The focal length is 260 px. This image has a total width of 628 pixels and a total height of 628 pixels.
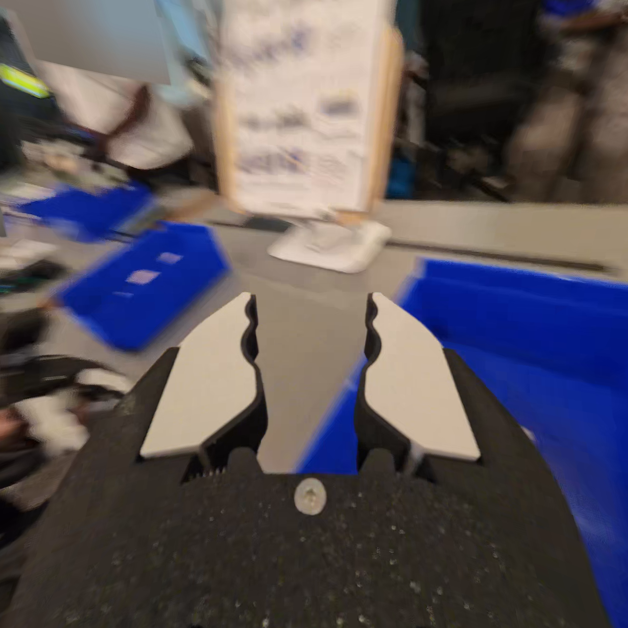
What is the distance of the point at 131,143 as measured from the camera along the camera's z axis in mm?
1155

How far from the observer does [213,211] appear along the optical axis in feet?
3.057

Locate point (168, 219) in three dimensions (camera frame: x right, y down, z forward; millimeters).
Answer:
(-514, -333, 930)

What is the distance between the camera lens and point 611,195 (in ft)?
4.842

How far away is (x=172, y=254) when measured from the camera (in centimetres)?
69.5

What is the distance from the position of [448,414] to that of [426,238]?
1.658 ft

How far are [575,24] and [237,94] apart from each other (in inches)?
71.37

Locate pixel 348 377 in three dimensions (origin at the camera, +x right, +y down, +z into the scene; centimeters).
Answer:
(4.5, 8.4, 34.5)

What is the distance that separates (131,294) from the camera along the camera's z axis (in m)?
0.458

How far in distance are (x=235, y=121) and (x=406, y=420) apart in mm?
574

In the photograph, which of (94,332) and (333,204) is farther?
(94,332)

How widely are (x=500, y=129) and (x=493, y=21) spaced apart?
0.426 meters

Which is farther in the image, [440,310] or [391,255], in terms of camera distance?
[391,255]

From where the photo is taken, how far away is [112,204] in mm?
937

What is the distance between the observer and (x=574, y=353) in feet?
0.889

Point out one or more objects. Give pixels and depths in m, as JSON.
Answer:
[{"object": "white stand", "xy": [326, 251], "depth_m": 0.560}]

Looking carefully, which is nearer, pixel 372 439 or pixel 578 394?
pixel 372 439

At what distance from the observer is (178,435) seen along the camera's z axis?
6.3 centimetres
